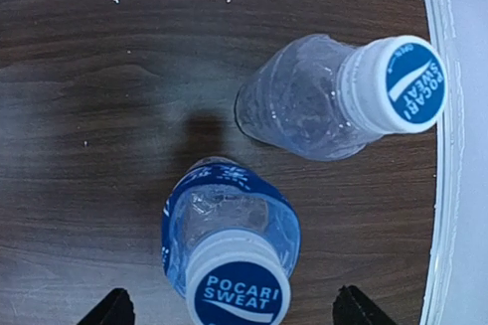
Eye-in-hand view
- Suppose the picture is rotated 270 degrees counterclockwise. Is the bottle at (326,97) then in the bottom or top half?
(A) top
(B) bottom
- B
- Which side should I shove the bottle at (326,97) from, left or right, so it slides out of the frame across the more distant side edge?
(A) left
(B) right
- B
